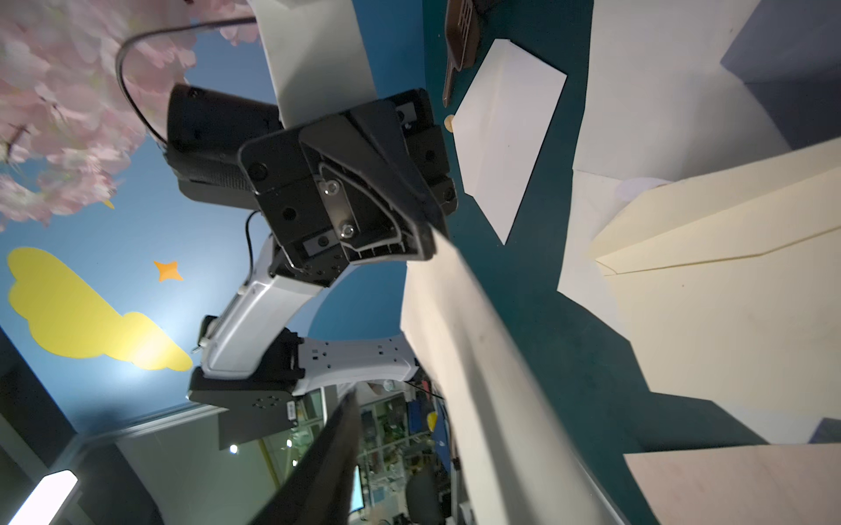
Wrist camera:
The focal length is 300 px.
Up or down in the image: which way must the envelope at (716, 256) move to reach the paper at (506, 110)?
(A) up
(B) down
(A) up
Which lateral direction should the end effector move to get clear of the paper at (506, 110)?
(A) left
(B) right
(A) left
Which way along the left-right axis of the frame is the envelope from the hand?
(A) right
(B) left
(A) right
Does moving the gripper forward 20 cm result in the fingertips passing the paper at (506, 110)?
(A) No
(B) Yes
(A) No
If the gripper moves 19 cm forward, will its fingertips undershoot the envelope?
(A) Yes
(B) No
(B) No
